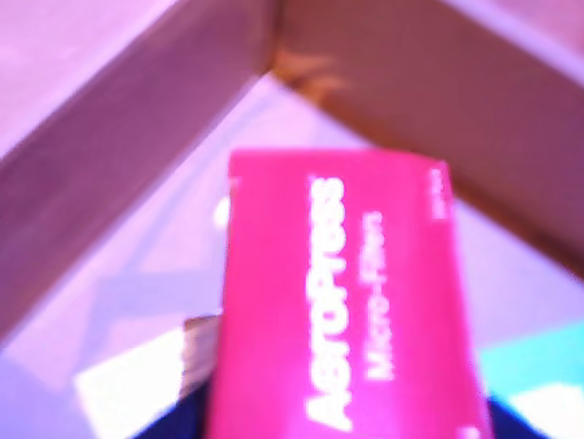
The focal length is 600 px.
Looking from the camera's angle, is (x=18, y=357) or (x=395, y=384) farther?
(x=18, y=357)

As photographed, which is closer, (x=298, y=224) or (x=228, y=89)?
(x=298, y=224)

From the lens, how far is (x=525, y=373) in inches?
7.18

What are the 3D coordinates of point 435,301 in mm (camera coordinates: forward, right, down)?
(84, 20, 12)

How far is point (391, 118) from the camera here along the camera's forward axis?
200 mm

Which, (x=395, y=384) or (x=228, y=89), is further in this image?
(x=228, y=89)

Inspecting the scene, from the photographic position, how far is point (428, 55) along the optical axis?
171 mm

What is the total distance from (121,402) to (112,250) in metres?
0.045

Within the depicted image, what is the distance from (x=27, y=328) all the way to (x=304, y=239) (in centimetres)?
11.5

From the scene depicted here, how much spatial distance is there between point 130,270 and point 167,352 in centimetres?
2.7

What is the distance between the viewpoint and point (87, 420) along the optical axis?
0.534 ft

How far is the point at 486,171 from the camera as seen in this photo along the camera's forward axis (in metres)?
0.193

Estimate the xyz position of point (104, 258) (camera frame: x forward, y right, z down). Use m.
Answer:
(0.181, -0.056, 0.012)

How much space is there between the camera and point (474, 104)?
0.575ft

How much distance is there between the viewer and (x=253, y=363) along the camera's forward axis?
79mm

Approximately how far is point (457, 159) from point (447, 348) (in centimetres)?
12.6

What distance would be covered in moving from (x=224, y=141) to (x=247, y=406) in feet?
0.456

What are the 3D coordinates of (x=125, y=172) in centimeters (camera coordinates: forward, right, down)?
(17.5, -4.7, -1.3)

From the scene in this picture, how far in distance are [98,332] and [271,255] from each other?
0.103 meters

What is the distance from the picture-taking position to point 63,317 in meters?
0.173

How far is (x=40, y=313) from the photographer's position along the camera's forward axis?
0.568ft
